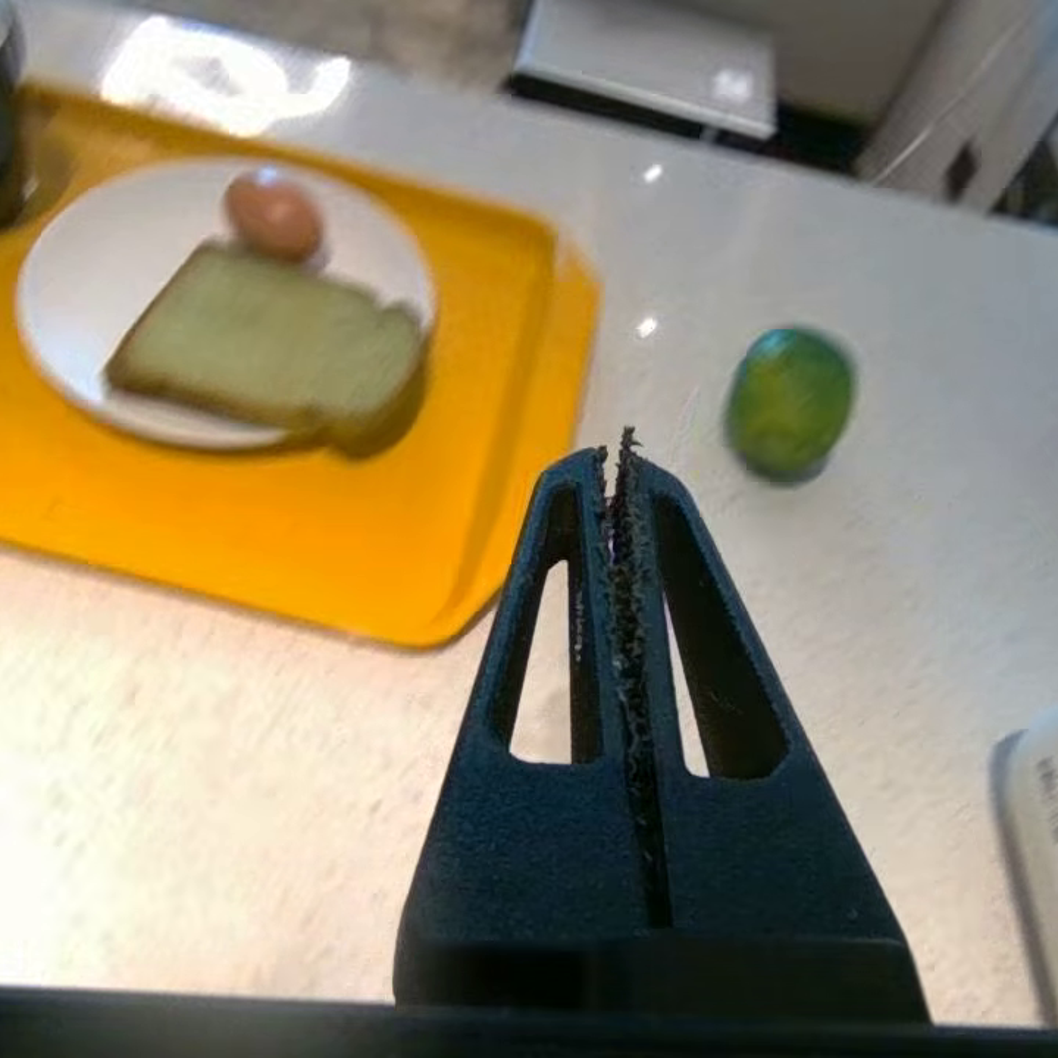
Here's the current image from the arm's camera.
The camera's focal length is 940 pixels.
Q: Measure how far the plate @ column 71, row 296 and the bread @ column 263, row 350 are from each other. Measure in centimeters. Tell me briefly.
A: The plate @ column 71, row 296 and the bread @ column 263, row 350 are 10.7 cm apart.
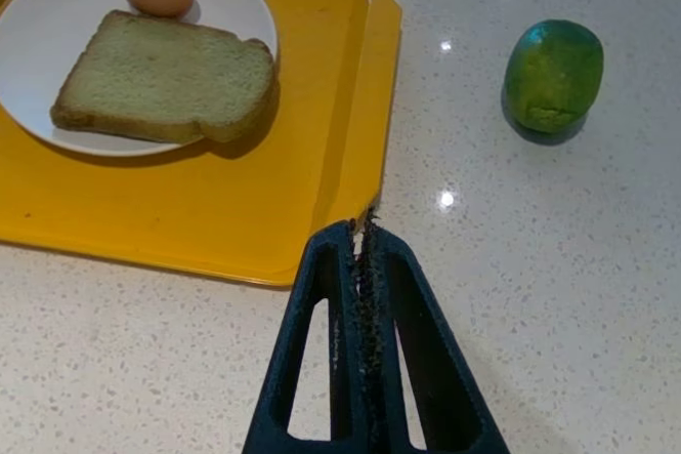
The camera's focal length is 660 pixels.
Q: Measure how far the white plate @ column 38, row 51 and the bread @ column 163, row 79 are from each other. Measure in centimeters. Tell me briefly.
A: The white plate @ column 38, row 51 and the bread @ column 163, row 79 are 10.4 cm apart.
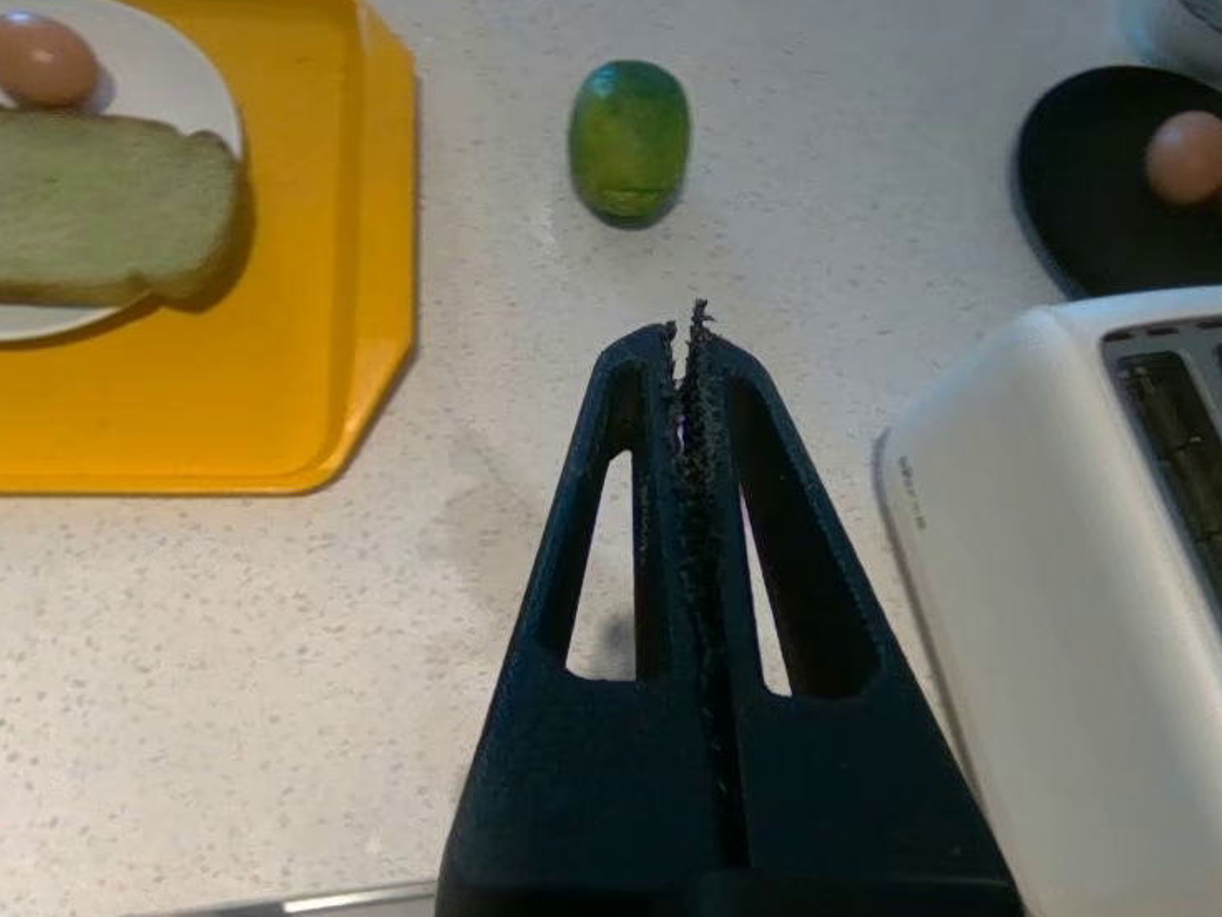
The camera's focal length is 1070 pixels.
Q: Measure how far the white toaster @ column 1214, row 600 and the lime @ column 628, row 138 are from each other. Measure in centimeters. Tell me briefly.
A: The white toaster @ column 1214, row 600 and the lime @ column 628, row 138 are 31.6 cm apart.
